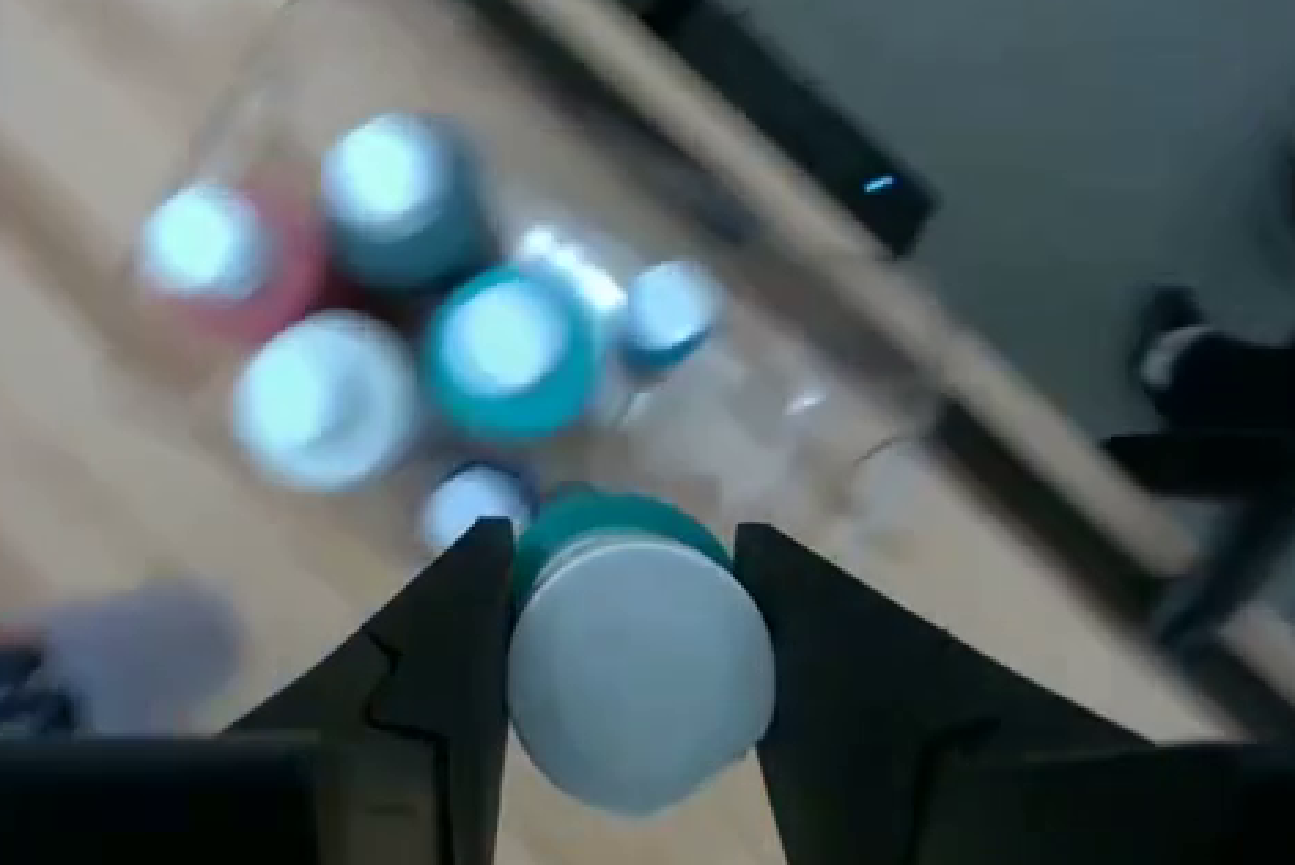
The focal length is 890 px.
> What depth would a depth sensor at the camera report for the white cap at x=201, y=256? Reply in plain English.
Close to 9.3 in.
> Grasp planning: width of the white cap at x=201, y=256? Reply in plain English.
Approximately 1.3 in.
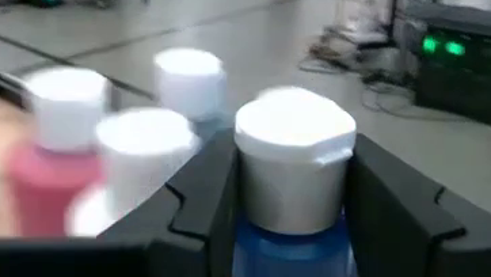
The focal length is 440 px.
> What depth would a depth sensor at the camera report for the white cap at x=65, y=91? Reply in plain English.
Close to 6.0 in.
